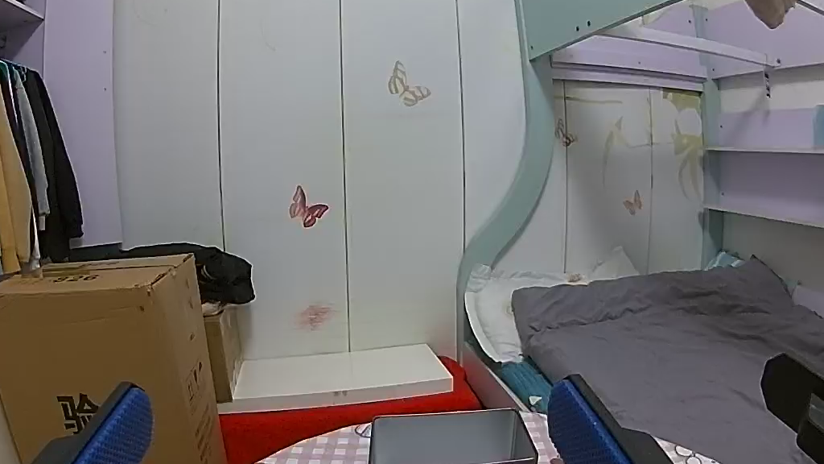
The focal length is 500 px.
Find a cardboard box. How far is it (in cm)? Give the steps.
Pixel: (220, 317)
Edges: (218, 303), (230, 400)
Apparent size = √((230 − 218)² + (400 − 303)²) = 98 px
True size ≈ 27.1 cm
Distance = focal length × true size / apparent size = 500 × 27.1 / 98 = 138.3 cm
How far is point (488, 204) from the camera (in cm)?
162.2
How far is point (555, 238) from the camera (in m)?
1.656
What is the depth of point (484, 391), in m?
1.428
